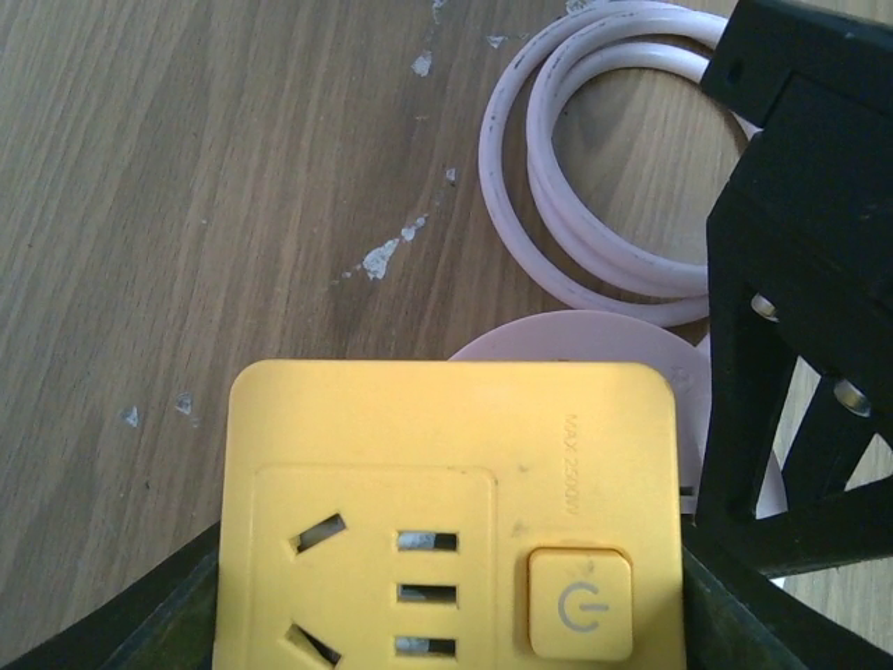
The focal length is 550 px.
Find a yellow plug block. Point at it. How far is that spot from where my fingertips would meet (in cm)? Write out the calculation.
Where the fingertips would meet: pixel (448, 537), depth ~ 9.5 cm
Yellow plug block: pixel (429, 515), depth ~ 6.9 cm
Forward = object depth - fingertip depth = 6.9 - 9.5 = -2.6 cm
Right of the fingertips ~ -0.3 cm
Down from the fingertips ~ -1.2 cm
Total distance = sqrt(forward**2 + right**2 + down**2) = sqrt((-2.6)**2 + (-0.3)**2 + (-1.2)**2) = 2.9 cm
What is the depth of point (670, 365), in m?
0.131
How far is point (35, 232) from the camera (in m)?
0.159
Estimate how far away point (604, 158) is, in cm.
17.5
